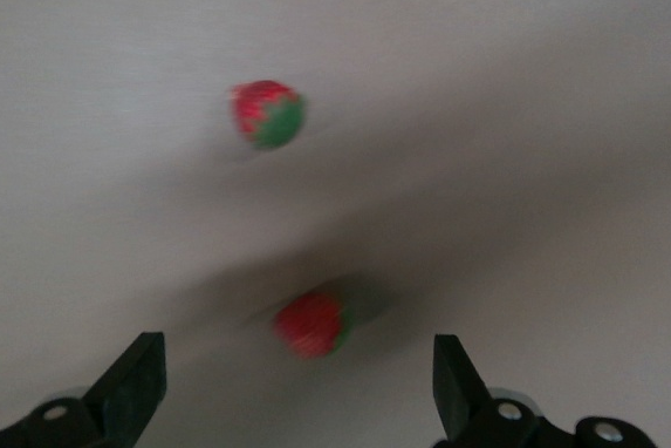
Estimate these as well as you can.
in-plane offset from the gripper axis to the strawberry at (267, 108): left: 1 inch and up: 3 inches
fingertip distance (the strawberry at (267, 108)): 4 inches
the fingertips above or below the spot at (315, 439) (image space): above
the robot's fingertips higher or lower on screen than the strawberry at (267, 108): lower
